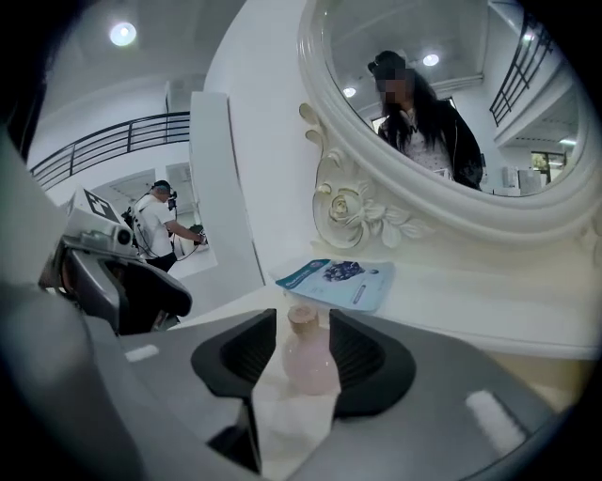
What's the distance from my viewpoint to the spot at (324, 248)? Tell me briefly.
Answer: The depth is 0.306 m.
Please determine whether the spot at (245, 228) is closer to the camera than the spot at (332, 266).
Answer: nope
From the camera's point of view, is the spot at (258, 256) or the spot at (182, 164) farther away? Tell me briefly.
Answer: the spot at (182, 164)
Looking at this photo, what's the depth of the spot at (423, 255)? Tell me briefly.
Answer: It's roughly 0.161 m from the lens.
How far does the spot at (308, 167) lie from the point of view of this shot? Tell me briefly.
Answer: Looks like 0.310 m.
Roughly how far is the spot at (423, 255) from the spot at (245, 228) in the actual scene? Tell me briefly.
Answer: I'd say 0.863 m.
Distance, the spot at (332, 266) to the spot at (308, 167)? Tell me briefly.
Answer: 0.228 m
